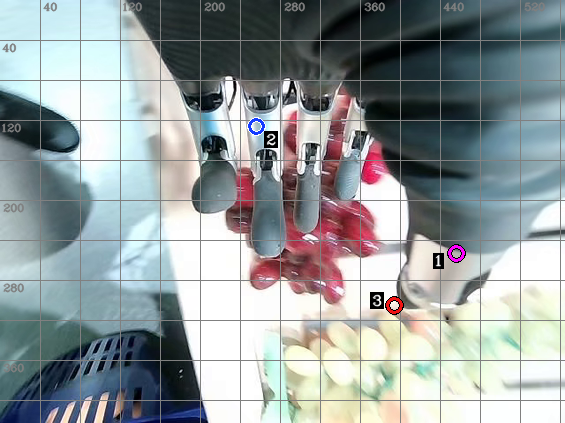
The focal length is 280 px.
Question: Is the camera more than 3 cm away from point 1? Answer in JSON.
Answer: {"value": true}

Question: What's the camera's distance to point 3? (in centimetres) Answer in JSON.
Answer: {"value_cm": 25.5}

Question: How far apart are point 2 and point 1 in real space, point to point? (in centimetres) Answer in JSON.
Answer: {"value_cm": 9.1}

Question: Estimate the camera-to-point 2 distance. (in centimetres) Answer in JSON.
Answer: {"value_cm": 11.9}

